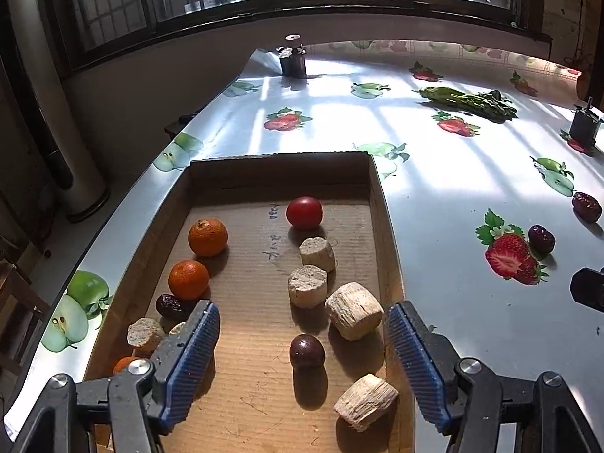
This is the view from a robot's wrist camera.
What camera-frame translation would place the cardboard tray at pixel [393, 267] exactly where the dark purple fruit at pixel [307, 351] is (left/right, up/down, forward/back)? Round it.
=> 6 cm left / 5 cm down / 4 cm back
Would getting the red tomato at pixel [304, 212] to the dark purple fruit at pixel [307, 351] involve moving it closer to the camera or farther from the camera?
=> Closer
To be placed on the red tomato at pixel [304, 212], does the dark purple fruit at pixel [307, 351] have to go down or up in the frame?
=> Up
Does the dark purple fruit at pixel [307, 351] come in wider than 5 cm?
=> No
